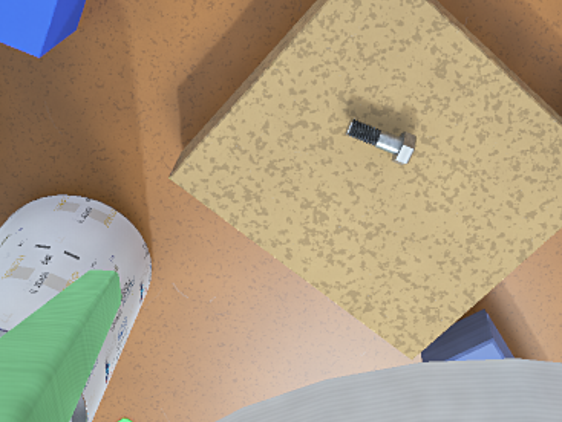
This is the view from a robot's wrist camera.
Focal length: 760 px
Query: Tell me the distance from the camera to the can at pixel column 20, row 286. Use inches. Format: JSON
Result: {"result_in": 11.9}
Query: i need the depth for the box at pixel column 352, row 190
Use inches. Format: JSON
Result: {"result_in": 13.0}
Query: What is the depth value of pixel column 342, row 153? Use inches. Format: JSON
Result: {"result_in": 12.7}
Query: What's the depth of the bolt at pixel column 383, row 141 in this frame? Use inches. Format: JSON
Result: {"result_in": 12.1}
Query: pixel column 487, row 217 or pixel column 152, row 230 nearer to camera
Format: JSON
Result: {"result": "pixel column 487, row 217"}
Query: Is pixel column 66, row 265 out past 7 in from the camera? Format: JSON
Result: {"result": true}
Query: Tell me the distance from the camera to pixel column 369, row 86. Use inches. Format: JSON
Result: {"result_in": 12.1}
